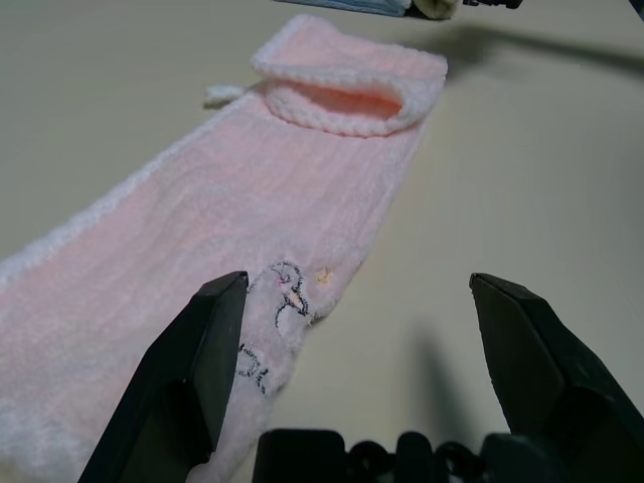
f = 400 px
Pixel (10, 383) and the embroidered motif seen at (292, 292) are 4 inches apart.
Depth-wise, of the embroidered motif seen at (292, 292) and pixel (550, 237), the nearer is the embroidered motif seen at (292, 292).
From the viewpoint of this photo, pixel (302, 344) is 6 inches away.
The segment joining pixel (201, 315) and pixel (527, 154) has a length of 9 inches.
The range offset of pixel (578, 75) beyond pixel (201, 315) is 11 inches.
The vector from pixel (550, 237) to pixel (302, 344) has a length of 5 inches.
